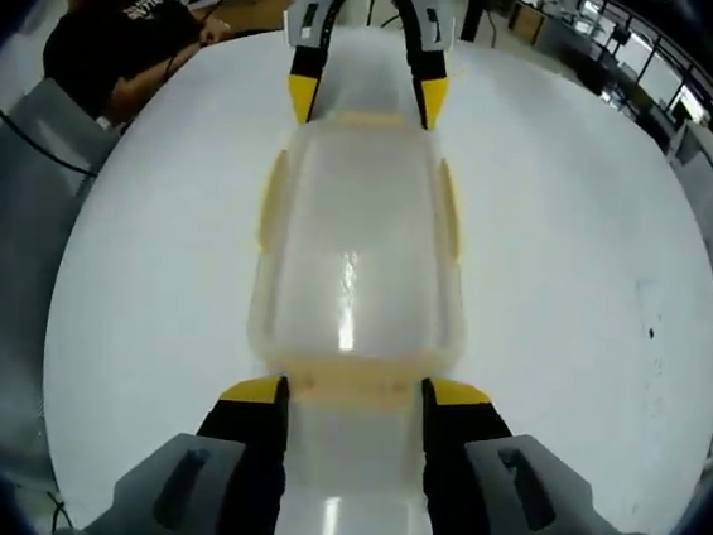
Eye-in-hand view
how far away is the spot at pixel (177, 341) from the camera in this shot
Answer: 126 mm
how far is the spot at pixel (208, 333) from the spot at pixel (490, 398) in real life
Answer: 159 mm
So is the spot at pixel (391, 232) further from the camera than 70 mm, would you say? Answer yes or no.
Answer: yes
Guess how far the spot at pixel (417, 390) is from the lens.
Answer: 121 mm
